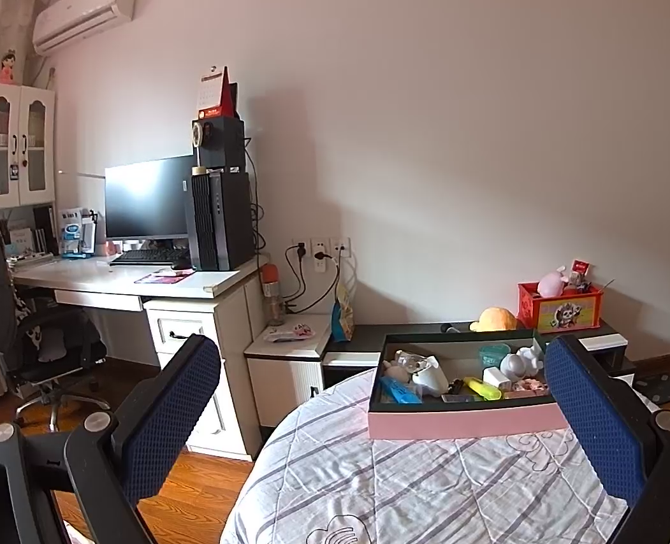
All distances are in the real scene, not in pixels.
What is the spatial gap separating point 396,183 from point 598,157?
91.4 cm

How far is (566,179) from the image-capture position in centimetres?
141.9

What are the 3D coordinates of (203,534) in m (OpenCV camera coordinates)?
(-0.442, 0.853, 1.006)

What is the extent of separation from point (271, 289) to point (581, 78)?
5.366ft

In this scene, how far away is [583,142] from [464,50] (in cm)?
65.6

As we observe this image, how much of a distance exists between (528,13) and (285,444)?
181.6 cm

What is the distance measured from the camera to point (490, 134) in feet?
4.734

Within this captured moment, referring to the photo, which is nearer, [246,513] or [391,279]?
[246,513]

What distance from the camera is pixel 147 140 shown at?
171.7cm

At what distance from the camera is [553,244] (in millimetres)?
1486

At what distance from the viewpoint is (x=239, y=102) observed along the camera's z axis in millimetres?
1598

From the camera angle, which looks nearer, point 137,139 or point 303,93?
point 303,93

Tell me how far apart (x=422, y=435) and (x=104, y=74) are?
226.3 centimetres

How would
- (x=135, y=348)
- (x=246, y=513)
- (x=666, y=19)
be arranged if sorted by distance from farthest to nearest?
1. (x=135, y=348)
2. (x=666, y=19)
3. (x=246, y=513)

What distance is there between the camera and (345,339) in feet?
5.019

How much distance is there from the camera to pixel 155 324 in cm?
127.9

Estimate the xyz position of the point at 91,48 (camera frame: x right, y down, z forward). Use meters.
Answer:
(-1.480, -1.225, 1.691)

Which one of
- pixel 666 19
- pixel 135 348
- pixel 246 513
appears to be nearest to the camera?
pixel 246 513

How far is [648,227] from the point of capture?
137.8 centimetres

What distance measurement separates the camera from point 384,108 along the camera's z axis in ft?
4.915

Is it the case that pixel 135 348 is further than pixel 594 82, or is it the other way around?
pixel 135 348

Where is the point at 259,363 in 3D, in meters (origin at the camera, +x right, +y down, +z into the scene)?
(-0.281, 0.340, 1.412)

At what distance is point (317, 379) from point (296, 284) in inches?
18.42
